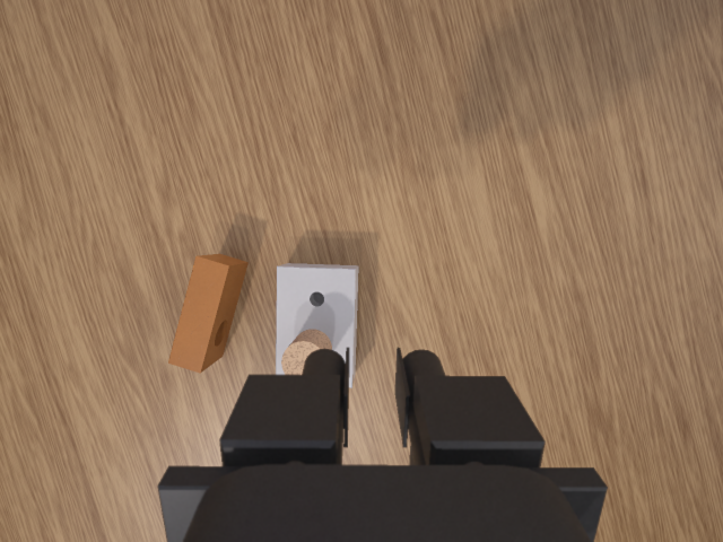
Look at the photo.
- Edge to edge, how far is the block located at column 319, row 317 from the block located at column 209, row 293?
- 26 mm
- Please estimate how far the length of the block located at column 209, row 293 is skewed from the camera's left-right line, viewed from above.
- 73 degrees
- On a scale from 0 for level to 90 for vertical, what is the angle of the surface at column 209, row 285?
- 0 degrees
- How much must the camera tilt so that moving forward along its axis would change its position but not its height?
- 85 degrees
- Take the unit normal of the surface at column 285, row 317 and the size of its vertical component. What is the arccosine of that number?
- 0 degrees
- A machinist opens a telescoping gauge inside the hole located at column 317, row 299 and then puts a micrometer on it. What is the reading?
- 9 mm
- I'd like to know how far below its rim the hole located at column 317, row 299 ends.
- 13 mm
